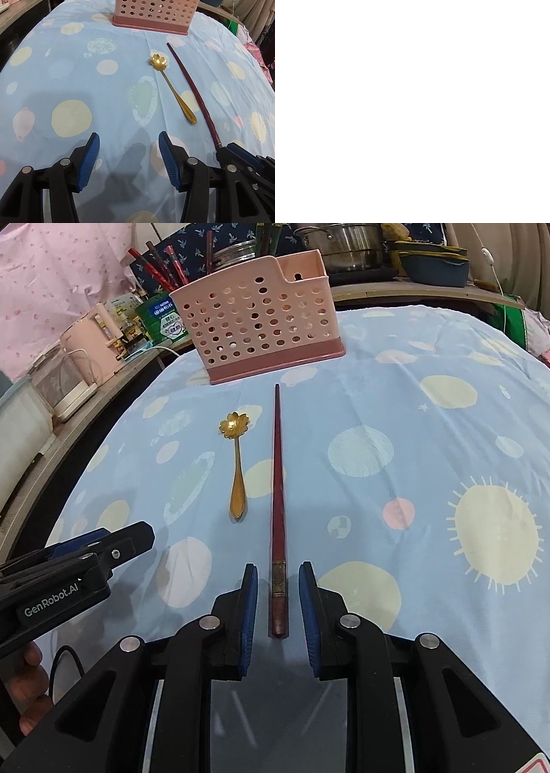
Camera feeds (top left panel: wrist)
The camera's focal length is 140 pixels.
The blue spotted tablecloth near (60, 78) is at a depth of 16.4 cm.
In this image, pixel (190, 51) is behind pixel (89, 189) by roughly 13.2 cm.
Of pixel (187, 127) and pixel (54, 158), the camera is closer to pixel (54, 158).
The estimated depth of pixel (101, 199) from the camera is 10.8 cm.
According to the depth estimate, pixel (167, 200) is 11.7 cm from the camera.
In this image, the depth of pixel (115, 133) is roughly 14.4 cm.
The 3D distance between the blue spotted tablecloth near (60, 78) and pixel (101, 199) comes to 15.8 cm.
